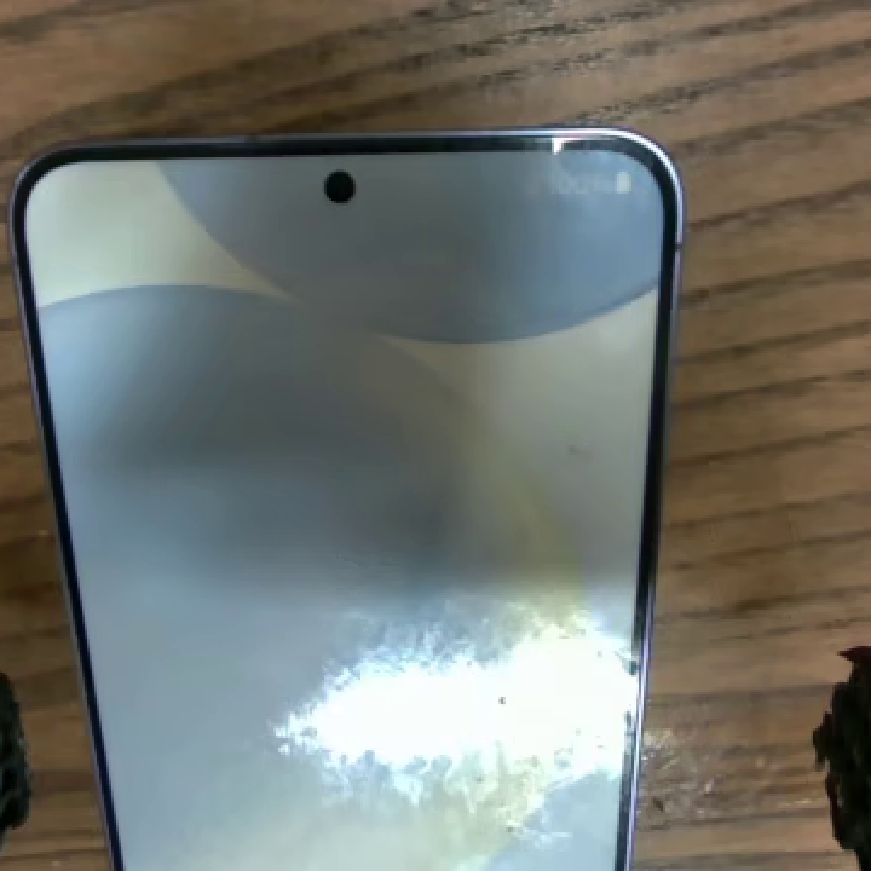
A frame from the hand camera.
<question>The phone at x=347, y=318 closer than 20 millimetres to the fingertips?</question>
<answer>Nope</answer>
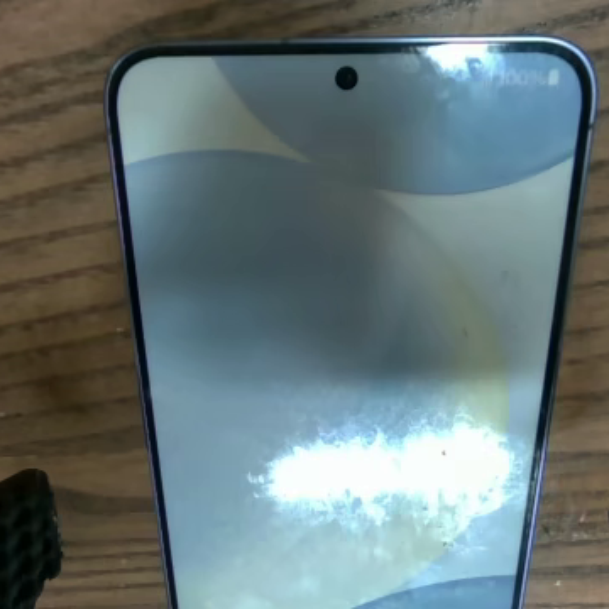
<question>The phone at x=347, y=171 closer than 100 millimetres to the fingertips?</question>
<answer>Yep</answer>
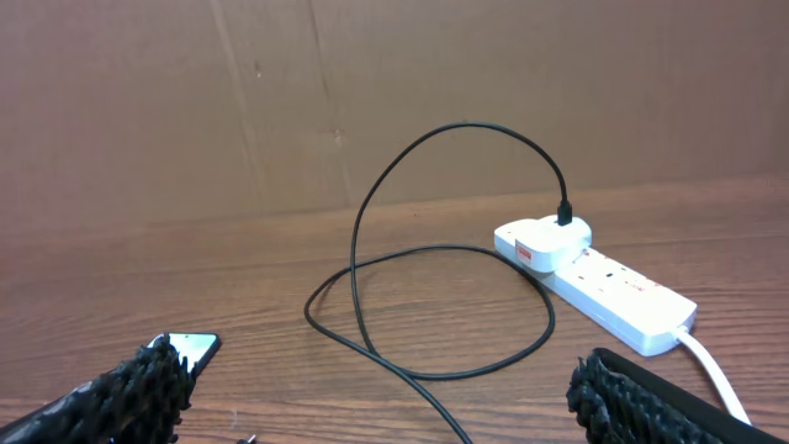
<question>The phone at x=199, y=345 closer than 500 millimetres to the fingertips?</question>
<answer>Yep</answer>
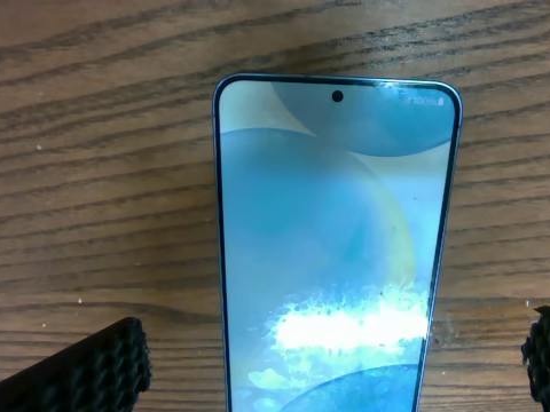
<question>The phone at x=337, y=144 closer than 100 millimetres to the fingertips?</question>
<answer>Yep</answer>
